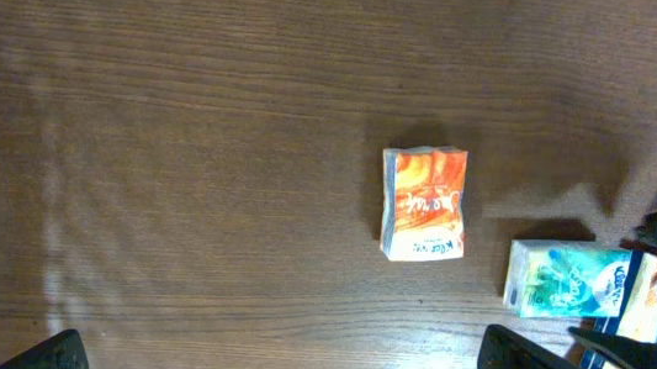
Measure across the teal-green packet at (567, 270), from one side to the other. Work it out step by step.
Real size ≈ 5.3 cm
Edges: (567, 242), (567, 316)
Apparent size = 316 - 242 = 74 px
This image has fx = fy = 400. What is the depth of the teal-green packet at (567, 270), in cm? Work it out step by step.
Distance from the camera = focal length × real size / apparent size = 400 × 5.3 / 74 = 28.6 cm
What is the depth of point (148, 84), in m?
0.271
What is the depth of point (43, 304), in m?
0.302
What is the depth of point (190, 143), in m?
0.281
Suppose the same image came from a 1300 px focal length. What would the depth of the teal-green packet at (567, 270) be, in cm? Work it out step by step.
Distance from the camera = focal length × real size / apparent size = 1300 × 5.3 / 74 = 93.1 cm
